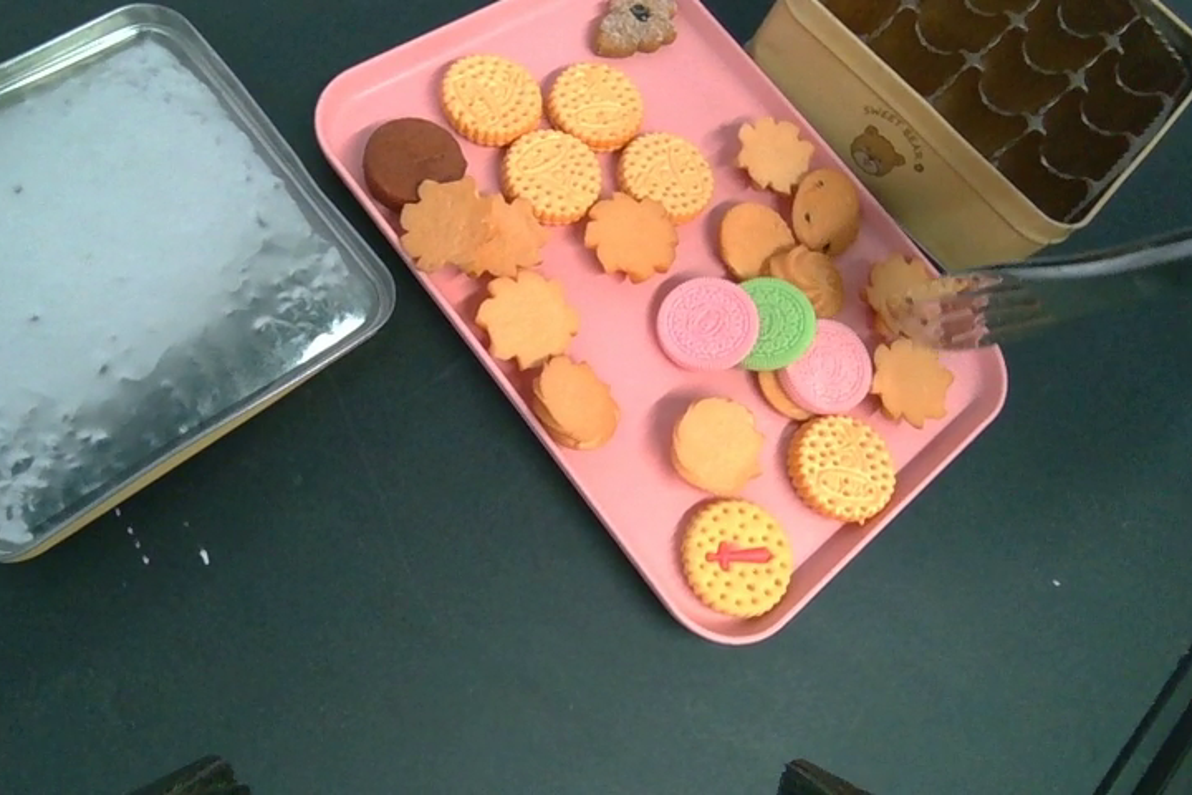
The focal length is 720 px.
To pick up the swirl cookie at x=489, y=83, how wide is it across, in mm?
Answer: Maybe 47 mm.
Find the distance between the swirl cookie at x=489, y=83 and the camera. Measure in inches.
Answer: That's 13.3 in.
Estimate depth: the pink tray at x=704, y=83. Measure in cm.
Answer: It's 37.4 cm away.
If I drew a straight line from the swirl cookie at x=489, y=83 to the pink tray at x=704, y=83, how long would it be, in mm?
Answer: About 118 mm, straight-line.
